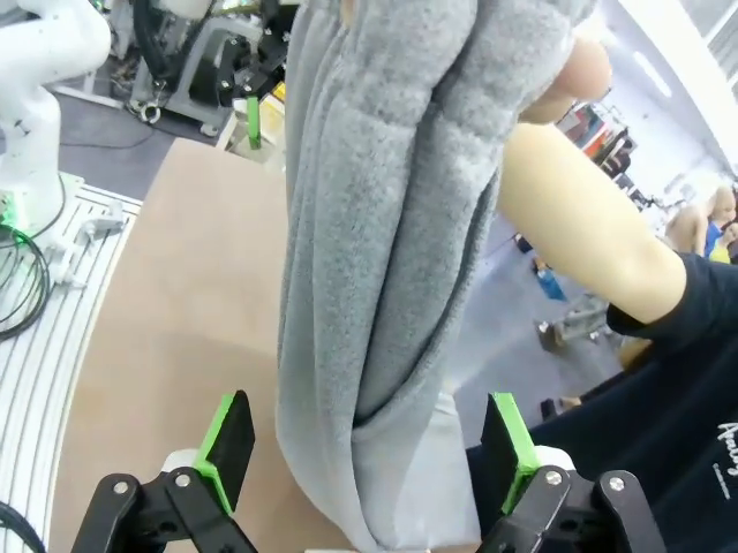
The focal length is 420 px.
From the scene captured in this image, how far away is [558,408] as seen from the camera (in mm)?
2398

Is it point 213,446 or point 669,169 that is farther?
point 669,169

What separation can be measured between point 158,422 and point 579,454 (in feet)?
1.85

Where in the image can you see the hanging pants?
(381,230)

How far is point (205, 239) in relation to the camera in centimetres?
65.7

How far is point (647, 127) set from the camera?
17.523 ft

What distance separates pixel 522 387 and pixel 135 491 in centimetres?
251.3

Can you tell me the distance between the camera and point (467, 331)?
2.39 m

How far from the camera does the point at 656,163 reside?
5.27 metres

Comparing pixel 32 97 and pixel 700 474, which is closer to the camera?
pixel 700 474

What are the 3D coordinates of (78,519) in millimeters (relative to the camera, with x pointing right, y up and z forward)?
(-309, -244, 320)

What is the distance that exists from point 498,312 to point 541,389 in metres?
0.59

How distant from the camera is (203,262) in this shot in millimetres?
626

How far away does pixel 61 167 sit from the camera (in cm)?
158.4

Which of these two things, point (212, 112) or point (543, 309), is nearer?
point (212, 112)

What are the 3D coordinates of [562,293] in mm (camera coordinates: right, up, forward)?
(1683, -27, 3382)

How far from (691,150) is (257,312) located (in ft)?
22.44

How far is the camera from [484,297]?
271.5cm
